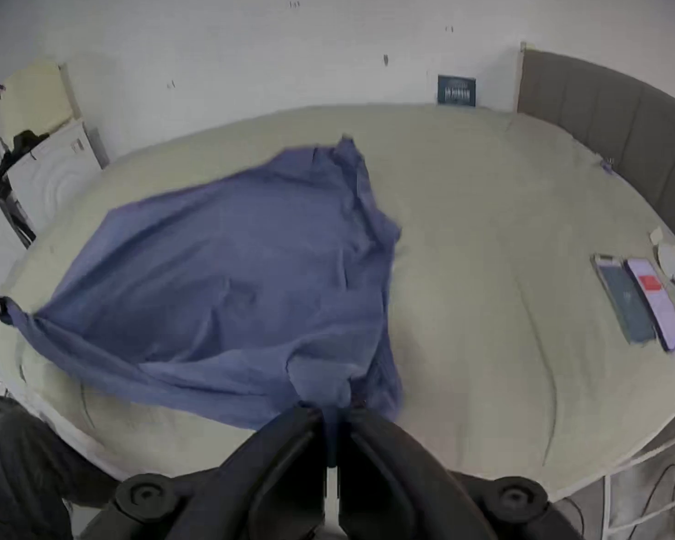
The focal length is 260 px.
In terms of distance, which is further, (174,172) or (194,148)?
(194,148)

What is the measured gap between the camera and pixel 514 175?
1.306 ft

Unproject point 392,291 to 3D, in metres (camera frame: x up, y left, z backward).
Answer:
(-0.022, -0.056, -0.259)

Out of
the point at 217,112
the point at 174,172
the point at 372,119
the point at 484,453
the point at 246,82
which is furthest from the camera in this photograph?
the point at 217,112

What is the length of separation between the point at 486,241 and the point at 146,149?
1476 mm

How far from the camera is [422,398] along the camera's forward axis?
186 millimetres

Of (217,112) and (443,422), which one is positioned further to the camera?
(217,112)

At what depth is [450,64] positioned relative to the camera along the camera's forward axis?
81.4 centimetres

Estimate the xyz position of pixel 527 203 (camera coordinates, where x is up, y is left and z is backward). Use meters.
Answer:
(0.108, -0.305, -0.339)

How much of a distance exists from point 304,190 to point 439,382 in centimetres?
29.2

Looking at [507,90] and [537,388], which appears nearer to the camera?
[537,388]

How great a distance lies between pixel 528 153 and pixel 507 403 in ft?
1.876

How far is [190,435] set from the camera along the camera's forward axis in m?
0.176

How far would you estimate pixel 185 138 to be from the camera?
965 millimetres

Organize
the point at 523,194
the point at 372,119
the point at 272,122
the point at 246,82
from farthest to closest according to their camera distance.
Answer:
the point at 246,82
the point at 272,122
the point at 372,119
the point at 523,194

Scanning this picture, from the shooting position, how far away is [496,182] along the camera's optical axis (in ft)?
1.263

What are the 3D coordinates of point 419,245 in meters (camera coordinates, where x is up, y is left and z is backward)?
(0.030, -0.097, -0.299)

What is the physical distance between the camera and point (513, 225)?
0.308 meters

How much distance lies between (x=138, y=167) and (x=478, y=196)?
1.098 m

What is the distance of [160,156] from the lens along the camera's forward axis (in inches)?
31.48

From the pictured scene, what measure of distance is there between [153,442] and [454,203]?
1.536 ft

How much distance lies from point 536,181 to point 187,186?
0.709 meters

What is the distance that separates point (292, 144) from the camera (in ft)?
1.921
